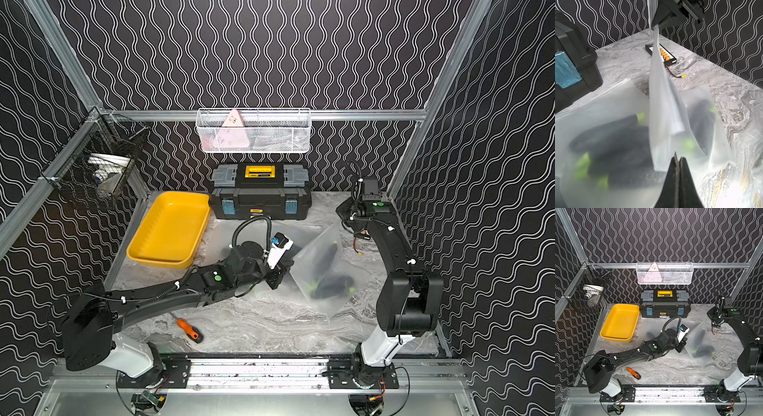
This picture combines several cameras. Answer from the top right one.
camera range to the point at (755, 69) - 16.3 in
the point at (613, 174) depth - 10.5 in
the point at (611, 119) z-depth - 13.2 in
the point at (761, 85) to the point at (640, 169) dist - 21.6 in
